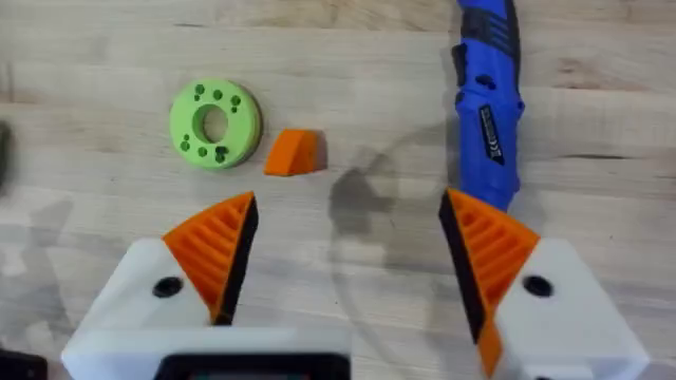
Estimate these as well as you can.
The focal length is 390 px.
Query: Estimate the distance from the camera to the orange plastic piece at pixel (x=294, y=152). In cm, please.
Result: approximately 30.5 cm
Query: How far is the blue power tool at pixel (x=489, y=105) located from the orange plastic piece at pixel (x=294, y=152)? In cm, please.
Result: approximately 16.1 cm
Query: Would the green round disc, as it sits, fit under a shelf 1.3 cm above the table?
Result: no
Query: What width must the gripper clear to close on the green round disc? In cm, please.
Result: approximately 8.9 cm
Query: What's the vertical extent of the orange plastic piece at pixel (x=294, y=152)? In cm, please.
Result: approximately 8.7 cm
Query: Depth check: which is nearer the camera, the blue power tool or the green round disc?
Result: the blue power tool
